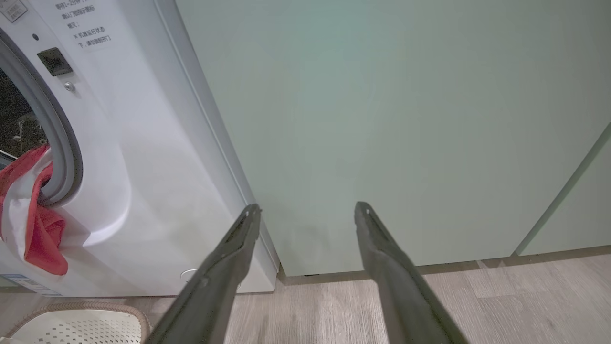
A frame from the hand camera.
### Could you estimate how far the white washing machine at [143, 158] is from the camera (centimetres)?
I'd estimate 24.0 centimetres.

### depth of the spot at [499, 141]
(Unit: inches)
The depth is 9.4 inches.

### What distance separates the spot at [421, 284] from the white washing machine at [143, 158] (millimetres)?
274 millimetres

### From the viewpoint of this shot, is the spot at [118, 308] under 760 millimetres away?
Yes

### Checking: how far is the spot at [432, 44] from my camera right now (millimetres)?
Its depth is about 177 millimetres.

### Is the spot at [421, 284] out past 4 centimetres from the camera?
Yes

